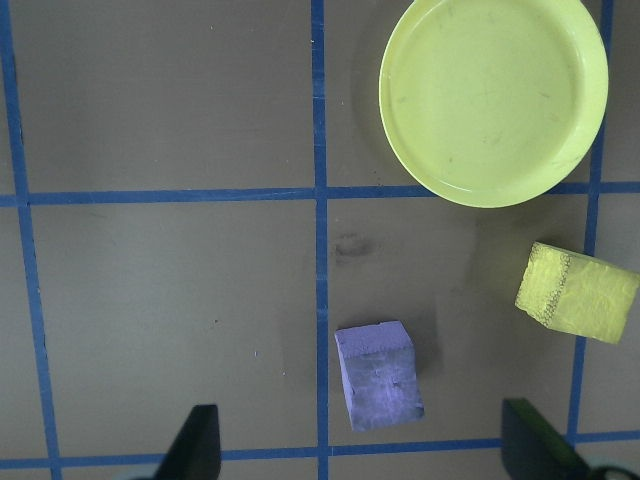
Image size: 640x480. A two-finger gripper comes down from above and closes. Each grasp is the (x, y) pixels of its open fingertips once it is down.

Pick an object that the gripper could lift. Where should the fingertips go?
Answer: [[332, 379], [422, 363]]

